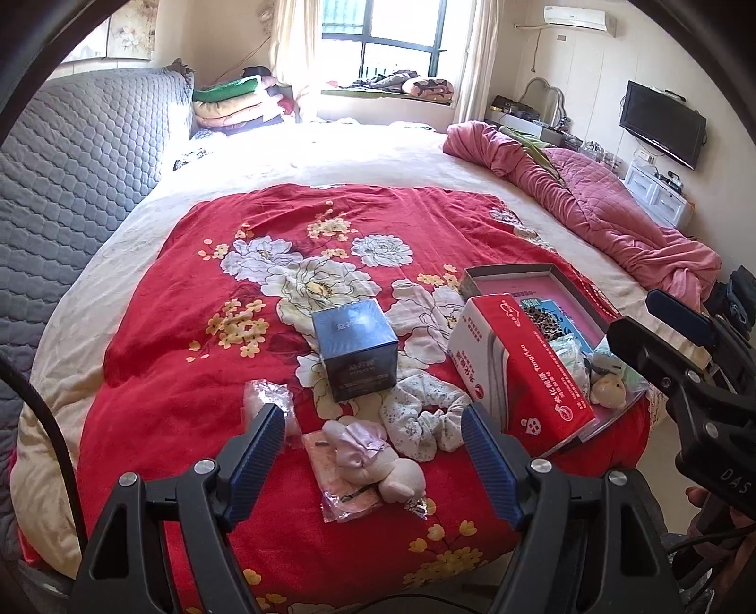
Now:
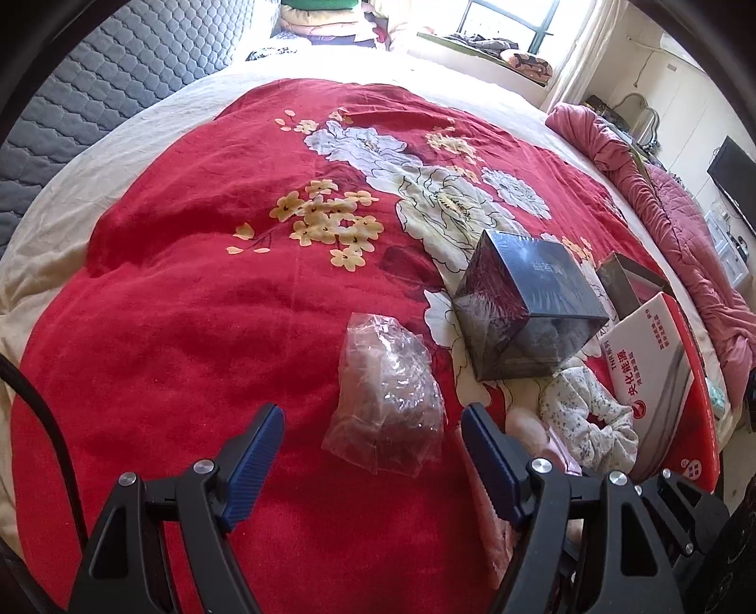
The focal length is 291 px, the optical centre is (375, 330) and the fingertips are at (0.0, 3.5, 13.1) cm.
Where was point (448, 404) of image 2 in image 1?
[303, 421]
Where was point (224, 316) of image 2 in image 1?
[191, 396]
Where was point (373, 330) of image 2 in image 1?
[254, 388]
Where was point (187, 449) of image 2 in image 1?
[185, 462]
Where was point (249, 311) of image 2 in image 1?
[202, 391]
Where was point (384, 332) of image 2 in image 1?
[259, 388]
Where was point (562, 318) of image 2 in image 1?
[352, 354]
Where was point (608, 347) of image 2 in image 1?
[451, 352]
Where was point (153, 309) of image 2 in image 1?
[155, 399]
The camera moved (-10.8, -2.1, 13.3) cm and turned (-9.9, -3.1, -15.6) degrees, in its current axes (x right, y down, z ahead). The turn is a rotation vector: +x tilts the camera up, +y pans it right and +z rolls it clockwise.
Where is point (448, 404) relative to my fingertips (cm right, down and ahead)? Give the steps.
In image 1: (303, 421)
Lens distortion: too large to triangulate
Estimated depth ≈ 16.5 cm
Right of the camera ≈ 4.3 cm
Down from the camera ≈ 4.4 cm
Offset = (right, down, depth) − fingertips = (4.3, 4.4, 16.5) − (0.0, 3.5, 13.1) = (4.3, 0.9, 3.4) cm
Would closing now pinch that exact spot? no
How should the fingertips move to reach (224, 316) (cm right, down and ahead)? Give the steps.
In image 1: (191, 396)
Lens distortion: too large to triangulate
Estimated depth ≈ 15.0 cm
Right of the camera ≈ -8.6 cm
Down from the camera ≈ -0.8 cm
Offset = (right, down, depth) − fingertips = (-8.6, -0.8, 15.0) − (0.0, 3.5, 13.1) = (-8.6, -4.3, 1.9) cm
Would closing now pinch that exact spot? no
